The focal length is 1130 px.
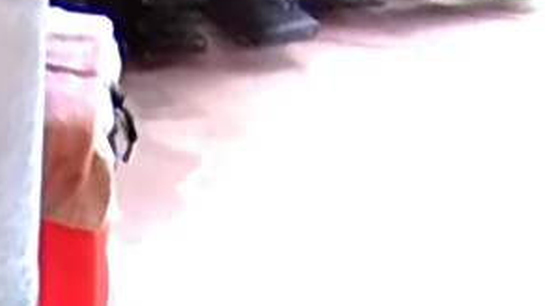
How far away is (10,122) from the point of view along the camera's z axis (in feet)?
2.75

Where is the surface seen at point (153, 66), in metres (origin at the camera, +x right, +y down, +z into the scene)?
(-0.201, -0.147, 1.906)

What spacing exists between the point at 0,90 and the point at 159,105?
103.0 cm

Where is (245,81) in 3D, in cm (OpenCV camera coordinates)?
(-4.6, -12.2, 192.0)

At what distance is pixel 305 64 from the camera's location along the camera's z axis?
2.02 meters

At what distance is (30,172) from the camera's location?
0.80 m

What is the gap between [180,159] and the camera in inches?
66.59

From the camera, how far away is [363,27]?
2107 millimetres

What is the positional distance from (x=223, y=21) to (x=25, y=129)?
111.0 centimetres

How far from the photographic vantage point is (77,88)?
3.661 ft

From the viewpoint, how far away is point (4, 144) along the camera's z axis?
0.81 meters

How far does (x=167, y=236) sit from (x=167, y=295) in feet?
0.38

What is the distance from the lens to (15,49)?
931 mm

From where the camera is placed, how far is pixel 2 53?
3.012 feet

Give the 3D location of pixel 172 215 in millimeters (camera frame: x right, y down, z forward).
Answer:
(-150, 94, 1695)
